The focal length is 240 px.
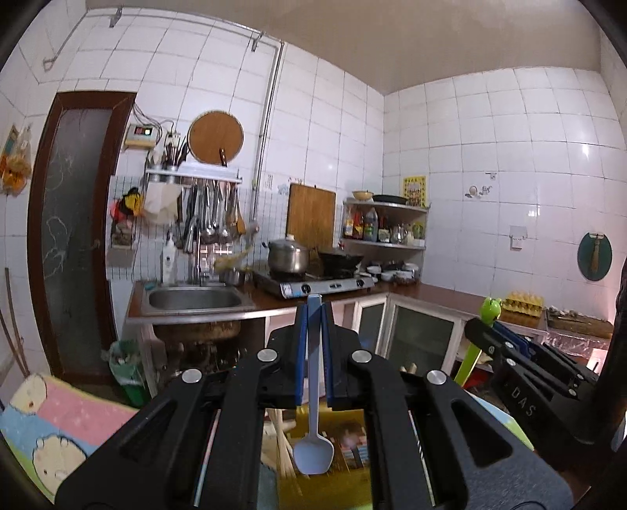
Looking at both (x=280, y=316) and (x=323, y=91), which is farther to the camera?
(x=323, y=91)

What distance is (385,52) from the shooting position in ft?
4.933

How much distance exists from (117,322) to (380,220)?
2114mm

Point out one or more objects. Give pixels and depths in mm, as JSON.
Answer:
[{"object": "pale blue spoon", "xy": [313, 451], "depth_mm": 134}]

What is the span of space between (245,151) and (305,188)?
1.714ft

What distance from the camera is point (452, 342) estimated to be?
46.45 inches

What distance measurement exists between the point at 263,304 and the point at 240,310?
5.88 inches

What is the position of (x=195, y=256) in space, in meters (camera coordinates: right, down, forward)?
(-0.683, 0.039, 1.293)

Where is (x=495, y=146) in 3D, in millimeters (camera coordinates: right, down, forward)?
(1450, -826, 1391)

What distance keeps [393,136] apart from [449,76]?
0.922m

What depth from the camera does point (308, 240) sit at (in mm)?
1820

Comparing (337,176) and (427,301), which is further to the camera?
(337,176)

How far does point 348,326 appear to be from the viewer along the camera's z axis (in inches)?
56.01

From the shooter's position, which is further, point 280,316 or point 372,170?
point 372,170

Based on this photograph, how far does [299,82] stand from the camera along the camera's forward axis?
162.8 centimetres

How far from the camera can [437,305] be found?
4.259ft

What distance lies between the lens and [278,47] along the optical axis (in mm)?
1429

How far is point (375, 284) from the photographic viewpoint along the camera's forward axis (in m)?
1.795
